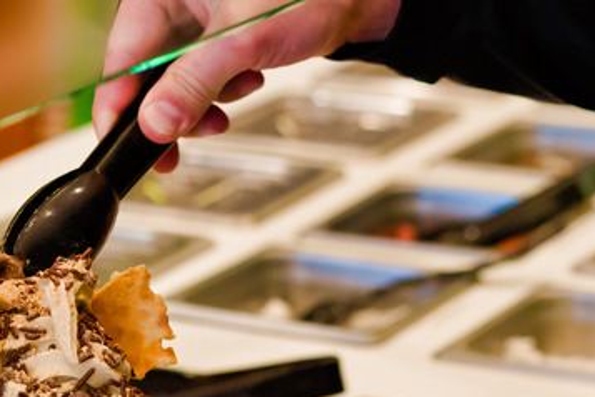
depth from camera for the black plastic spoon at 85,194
The z-distance from the camera to the black plastic spoon at 85,194 is 120.5 cm.
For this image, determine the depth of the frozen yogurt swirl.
The distance between the lens and the frozen yogurt swirl is 111.3 cm.
